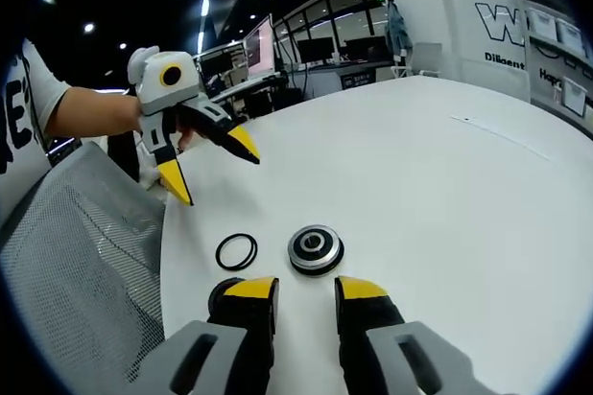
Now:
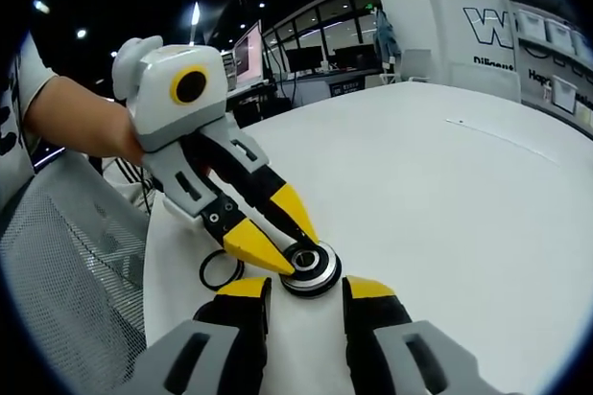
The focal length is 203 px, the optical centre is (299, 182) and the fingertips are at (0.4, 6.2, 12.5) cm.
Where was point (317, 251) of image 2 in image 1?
[322, 235]
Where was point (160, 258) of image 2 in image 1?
[177, 243]
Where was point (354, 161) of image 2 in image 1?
[360, 155]
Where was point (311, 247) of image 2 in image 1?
[318, 231]
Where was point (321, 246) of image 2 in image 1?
[327, 231]
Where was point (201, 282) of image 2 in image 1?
[217, 263]
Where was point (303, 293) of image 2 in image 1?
[308, 272]
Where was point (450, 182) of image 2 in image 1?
[451, 179]
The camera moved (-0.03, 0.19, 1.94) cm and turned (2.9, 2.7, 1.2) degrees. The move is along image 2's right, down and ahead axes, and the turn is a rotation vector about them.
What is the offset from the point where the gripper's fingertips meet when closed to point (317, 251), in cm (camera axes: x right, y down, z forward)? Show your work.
In image 1: (322, 235)
Lens distortion: small
Corrected for the turn = (322, 235) rotated by (-2.9, -2.7, -1.2) degrees = (314, 245)
Shift in y = 245 - 251 = -6 px, too small to triangulate
Depth by eye ≈ 13.5 cm
Right of the camera ≈ 1.2 cm
Down from the camera ≈ 4.8 cm
From the fingertips = (right, down, depth) - fingertips = (1.2, 4.8, 13.5) - (0.4, 6.2, 12.5) = (0.8, -1.4, 1.0) cm
Would closing now pinch that exact spot? maybe
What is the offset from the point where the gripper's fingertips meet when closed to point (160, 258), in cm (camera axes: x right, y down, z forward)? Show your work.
In image 1: (177, 243)
Lens distortion: too large to triangulate
Depth by eye ≈ 18.3 cm
Right of the camera ≈ -16.1 cm
Down from the camera ≈ 8.8 cm
From the fingertips = (right, down, depth) - fingertips = (-16.1, 8.8, 18.3) - (0.4, 6.2, 12.5) = (-16.5, 2.6, 5.8) cm
Would closing now pinch that exact spot? no
